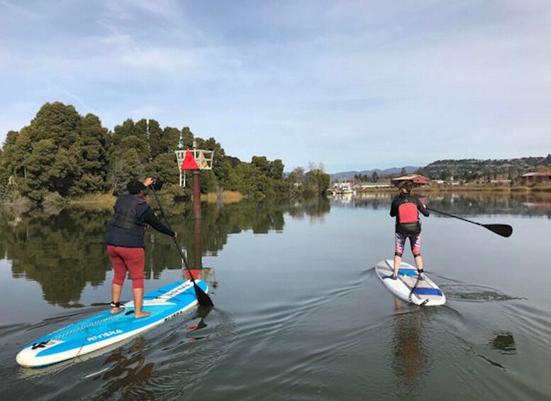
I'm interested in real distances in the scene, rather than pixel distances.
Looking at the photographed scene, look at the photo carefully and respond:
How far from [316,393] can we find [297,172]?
7582 cm

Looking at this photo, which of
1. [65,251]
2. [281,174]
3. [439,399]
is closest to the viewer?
[439,399]

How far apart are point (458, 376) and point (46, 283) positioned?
7498mm

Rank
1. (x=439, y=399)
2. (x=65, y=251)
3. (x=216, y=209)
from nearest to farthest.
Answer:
(x=439, y=399) → (x=65, y=251) → (x=216, y=209)

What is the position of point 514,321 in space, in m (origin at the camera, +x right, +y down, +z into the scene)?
(3.29, 1.66, 5.29)

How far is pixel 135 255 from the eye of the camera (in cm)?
519

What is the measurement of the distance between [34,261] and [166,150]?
40007 millimetres

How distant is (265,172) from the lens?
217 ft

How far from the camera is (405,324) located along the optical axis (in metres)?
5.14

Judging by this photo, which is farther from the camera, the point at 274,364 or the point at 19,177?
the point at 19,177

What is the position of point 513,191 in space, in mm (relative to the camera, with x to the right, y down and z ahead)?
(43445, -1686, 70250)

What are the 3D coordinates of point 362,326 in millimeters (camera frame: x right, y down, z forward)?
(1168, 1681, 5145)

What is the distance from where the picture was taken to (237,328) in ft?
16.9

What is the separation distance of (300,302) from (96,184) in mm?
36973

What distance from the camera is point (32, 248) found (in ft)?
38.9

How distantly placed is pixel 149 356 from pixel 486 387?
134 inches

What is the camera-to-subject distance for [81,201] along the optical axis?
3781 cm

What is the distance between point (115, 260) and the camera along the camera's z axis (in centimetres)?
530

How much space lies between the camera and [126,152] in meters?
40.0

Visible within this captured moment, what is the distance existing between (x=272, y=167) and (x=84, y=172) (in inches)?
1422

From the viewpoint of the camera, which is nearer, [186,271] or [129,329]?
[129,329]

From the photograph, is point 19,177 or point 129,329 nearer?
point 129,329

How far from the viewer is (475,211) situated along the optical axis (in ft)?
85.0
